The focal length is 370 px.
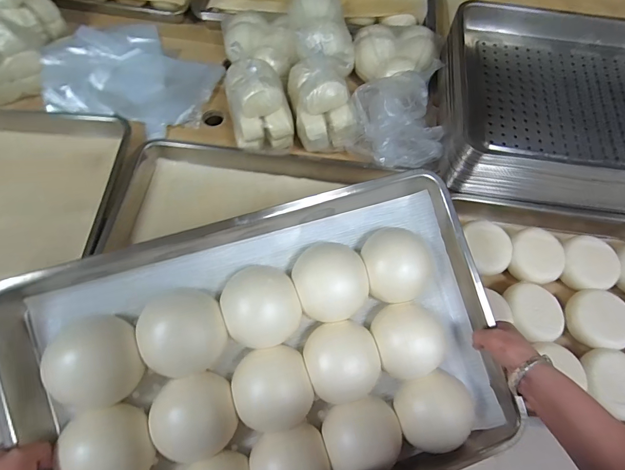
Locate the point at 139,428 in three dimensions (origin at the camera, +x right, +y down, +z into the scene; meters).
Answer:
(-0.203, 0.227, 0.439)

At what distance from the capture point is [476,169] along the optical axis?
668mm

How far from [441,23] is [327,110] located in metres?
0.570

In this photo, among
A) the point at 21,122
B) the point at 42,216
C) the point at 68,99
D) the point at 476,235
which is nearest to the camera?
the point at 476,235

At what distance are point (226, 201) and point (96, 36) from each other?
0.546 m

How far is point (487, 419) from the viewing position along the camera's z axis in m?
0.503

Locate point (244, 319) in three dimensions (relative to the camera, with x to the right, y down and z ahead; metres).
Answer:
(-0.086, 0.108, 0.474)

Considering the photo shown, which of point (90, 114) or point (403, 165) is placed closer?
point (403, 165)

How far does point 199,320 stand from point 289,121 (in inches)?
17.69

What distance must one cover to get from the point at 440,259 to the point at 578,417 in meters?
0.246

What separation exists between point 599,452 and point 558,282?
1.213 feet

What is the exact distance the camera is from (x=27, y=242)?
710 mm

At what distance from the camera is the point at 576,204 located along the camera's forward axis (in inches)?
27.43

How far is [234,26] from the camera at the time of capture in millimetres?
849

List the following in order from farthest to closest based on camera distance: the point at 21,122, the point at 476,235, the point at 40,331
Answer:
1. the point at 21,122
2. the point at 476,235
3. the point at 40,331

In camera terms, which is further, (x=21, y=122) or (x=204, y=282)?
(x=21, y=122)

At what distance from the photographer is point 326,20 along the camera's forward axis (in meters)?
0.749

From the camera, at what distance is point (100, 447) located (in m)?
0.419

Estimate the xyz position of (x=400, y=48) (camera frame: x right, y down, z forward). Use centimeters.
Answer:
(19.9, -41.8, 83.4)

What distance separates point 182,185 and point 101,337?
1.281ft

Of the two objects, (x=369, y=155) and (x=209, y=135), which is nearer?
(x=369, y=155)

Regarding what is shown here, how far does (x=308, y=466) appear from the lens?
0.449 meters

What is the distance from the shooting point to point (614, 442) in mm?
344
